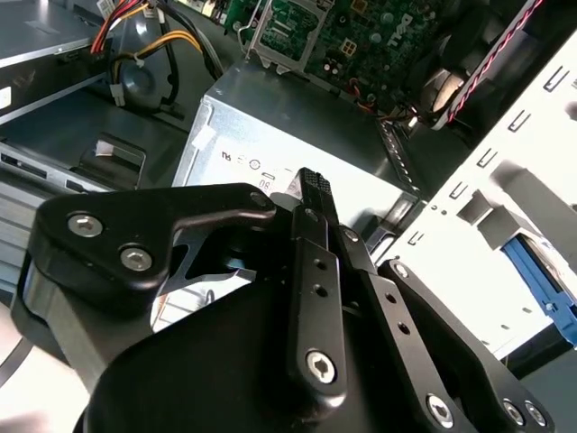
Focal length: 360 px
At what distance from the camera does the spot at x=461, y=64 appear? 20.0 cm
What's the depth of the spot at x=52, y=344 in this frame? 8.0 cm
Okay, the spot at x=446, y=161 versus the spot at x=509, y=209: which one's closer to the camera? the spot at x=446, y=161
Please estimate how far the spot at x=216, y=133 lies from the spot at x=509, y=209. 34.2 cm
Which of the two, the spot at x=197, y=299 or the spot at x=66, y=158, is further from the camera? the spot at x=197, y=299
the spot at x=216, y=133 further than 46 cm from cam no
